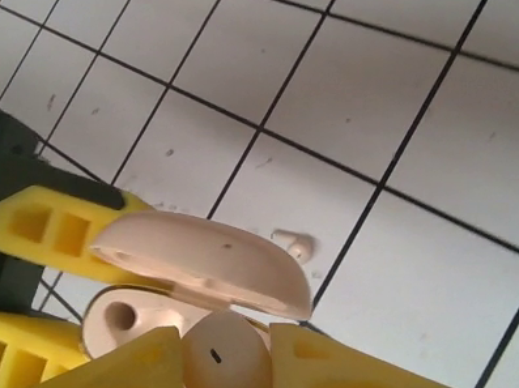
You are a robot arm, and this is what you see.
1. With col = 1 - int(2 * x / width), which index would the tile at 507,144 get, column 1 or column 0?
column 0
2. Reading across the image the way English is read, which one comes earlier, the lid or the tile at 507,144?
the lid
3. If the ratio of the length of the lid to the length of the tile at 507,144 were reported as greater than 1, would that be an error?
yes
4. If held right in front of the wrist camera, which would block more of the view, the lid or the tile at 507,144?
the tile
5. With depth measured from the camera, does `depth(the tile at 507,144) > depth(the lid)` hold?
yes
